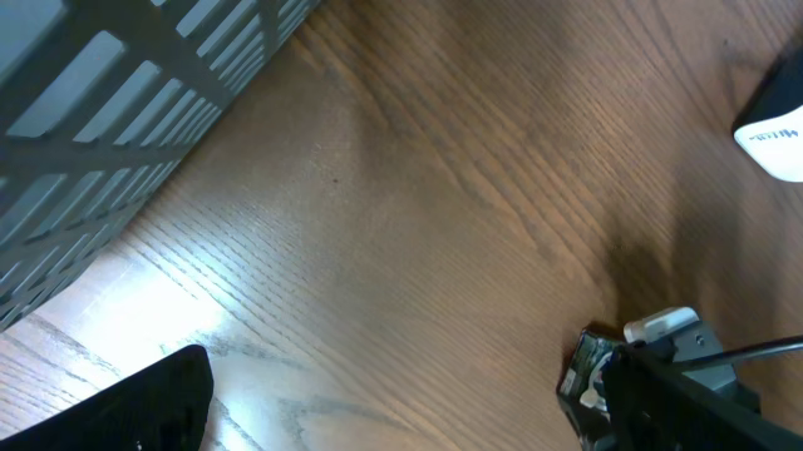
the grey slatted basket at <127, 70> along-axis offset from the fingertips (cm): 4.8
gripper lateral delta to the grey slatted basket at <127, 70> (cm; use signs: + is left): 7.6
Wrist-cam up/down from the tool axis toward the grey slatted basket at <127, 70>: up
